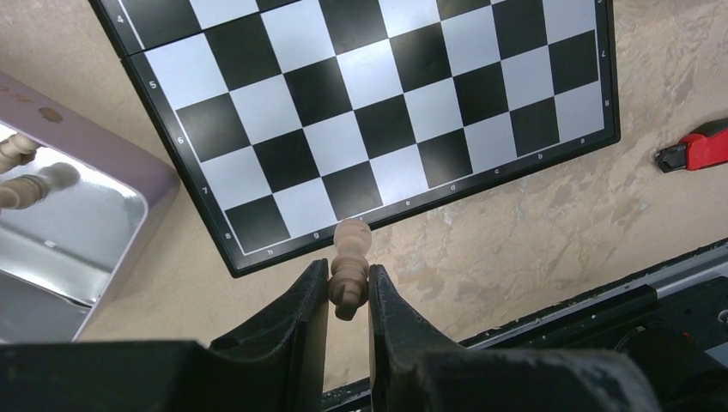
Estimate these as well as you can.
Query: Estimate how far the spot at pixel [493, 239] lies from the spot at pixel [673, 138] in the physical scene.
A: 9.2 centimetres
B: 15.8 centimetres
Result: B
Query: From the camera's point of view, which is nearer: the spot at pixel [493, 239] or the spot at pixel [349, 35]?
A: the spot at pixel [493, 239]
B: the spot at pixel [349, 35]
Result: B
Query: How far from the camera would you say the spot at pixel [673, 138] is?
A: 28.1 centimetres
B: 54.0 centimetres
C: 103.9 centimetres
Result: A
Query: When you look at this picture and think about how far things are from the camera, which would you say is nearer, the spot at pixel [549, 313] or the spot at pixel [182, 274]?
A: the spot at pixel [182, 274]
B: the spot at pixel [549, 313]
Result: A
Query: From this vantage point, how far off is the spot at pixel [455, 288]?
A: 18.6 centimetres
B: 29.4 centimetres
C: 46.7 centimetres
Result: B
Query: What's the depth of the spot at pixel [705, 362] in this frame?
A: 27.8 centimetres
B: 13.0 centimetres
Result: A
